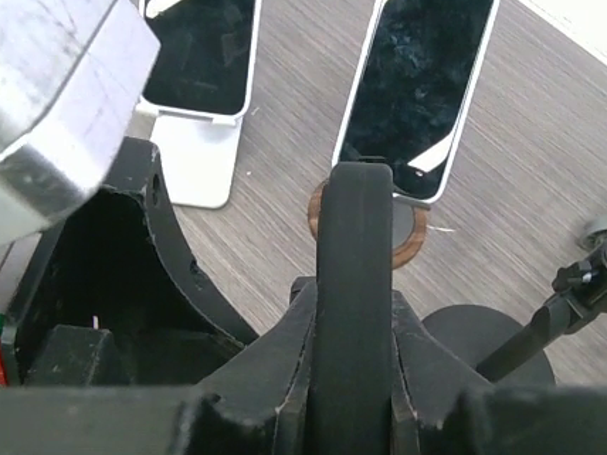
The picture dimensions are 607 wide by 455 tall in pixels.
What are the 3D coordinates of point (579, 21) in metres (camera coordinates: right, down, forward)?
(0.330, -0.247, 0.633)

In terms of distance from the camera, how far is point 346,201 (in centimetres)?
10.4

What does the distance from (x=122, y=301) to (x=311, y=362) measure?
0.228 ft

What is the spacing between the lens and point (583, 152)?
508 millimetres

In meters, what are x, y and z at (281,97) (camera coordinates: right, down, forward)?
(-0.018, -0.114, 0.494)

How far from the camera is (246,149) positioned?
1.502 feet

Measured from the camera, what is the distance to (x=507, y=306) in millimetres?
407

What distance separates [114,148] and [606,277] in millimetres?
220

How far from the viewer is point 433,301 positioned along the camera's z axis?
403 millimetres

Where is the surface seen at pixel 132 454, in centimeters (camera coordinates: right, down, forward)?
(-1.0, 1.3, 3.4)

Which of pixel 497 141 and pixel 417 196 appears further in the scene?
pixel 497 141

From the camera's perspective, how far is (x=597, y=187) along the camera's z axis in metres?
0.485

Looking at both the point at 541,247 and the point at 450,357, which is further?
the point at 541,247

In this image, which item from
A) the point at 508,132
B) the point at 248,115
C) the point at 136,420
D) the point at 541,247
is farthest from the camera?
the point at 508,132

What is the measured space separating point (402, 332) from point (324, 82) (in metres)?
0.434

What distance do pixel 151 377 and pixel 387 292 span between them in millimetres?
85

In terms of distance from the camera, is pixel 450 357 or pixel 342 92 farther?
pixel 342 92

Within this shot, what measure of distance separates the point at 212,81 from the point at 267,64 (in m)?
0.146

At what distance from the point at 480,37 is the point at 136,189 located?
285mm

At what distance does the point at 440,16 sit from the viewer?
0.343 metres

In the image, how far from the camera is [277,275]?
15.73 inches

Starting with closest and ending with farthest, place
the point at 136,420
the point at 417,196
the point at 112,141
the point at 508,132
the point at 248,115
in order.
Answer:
the point at 136,420 < the point at 112,141 < the point at 417,196 < the point at 248,115 < the point at 508,132

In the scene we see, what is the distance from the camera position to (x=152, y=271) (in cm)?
13.6
